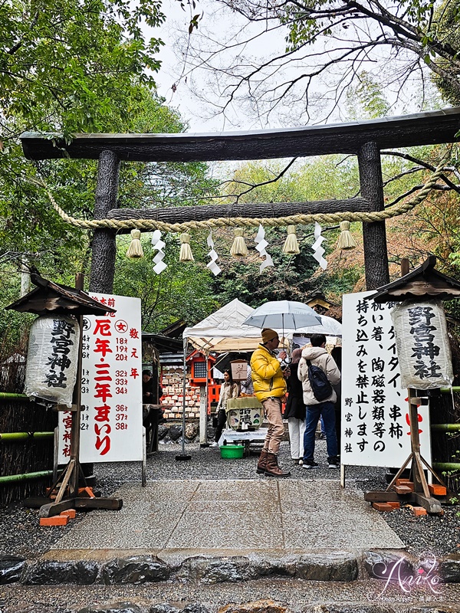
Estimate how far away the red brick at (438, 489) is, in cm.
530.9
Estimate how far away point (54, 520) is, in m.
4.863
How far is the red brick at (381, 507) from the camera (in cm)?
519.1
